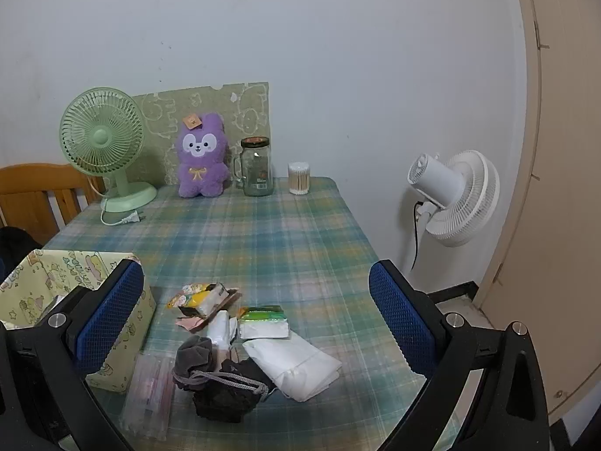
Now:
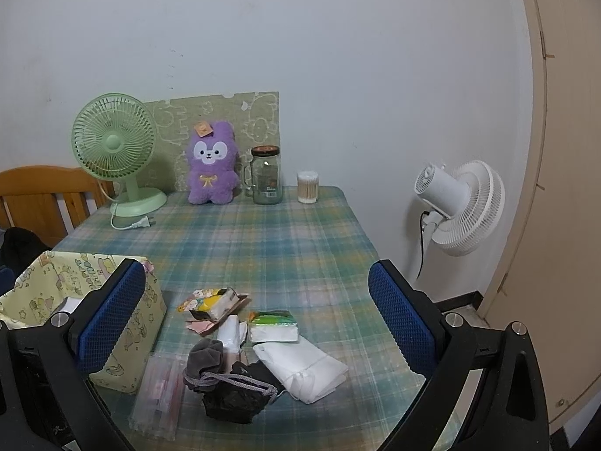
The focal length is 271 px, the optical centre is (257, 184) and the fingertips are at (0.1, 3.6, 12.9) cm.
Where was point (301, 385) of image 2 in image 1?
[292, 383]
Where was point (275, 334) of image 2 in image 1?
[265, 330]
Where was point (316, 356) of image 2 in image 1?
[308, 352]
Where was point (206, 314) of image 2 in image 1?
[195, 310]
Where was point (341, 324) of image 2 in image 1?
[334, 318]
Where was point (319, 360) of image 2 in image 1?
[311, 356]
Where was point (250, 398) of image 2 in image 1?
[241, 397]
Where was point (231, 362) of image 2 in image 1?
[221, 360]
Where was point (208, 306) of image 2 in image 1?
[197, 302]
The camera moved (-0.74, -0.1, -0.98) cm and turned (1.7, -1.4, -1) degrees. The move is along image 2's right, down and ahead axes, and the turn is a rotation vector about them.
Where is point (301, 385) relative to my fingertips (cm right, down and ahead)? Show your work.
In image 1: (292, 383)
Lens distortion: too large to triangulate
Estimated depth: about 19.9 cm
Right of the camera: about 4.1 cm
Down from the camera: about 18.8 cm
From the fingertips = (right, down, depth) - fingertips = (4.1, 18.8, 19.9) - (0.1, 3.6, 12.9) = (4.0, 15.2, 7.0) cm
Is that point where the fingertips would close? no
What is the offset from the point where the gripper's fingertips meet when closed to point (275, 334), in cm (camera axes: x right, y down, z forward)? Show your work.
In image 1: (265, 330)
Lens distortion: too large to triangulate
Estimated depth: about 25.7 cm
Right of the camera: about 2.0 cm
Down from the camera: about 16.0 cm
From the fingertips = (right, down, depth) - fingertips = (2.0, 16.0, 25.7) - (0.1, 3.6, 12.9) = (1.9, 12.4, 12.8) cm
Is that point where the fingertips would close? no
